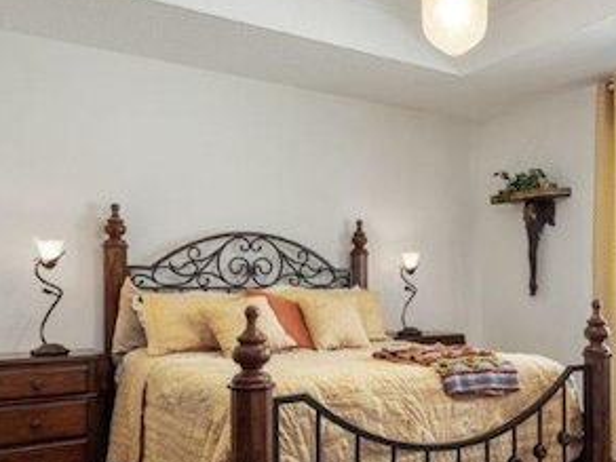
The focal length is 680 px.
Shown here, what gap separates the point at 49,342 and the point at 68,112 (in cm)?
126

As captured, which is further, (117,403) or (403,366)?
(117,403)

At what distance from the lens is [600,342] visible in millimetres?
2807

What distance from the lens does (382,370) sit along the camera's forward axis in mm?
2650

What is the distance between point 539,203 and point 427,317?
3.95ft

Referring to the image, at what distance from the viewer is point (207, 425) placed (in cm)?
243

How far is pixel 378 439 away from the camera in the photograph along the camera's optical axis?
2.34 m

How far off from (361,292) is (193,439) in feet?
6.34

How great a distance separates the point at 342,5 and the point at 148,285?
193 cm

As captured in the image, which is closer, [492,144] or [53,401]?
[53,401]

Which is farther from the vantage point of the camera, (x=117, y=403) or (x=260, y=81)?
(x=260, y=81)

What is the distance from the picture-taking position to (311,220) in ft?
15.4

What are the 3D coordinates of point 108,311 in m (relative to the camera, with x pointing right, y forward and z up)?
(-1.07, 4.03, -0.46)

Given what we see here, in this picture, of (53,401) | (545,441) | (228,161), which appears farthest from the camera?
(228,161)

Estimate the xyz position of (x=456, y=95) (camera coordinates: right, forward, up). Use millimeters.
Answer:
(1047, 4755, 940)

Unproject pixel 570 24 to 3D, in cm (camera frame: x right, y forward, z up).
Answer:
(137, 347, 108)

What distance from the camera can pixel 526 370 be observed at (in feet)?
9.18

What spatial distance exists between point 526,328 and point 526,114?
1580mm

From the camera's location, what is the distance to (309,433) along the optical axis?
2.32 meters

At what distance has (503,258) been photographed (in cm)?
509

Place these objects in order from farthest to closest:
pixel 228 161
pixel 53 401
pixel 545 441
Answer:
pixel 228 161
pixel 53 401
pixel 545 441

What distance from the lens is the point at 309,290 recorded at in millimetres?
4170

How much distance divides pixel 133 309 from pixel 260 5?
5.66 ft
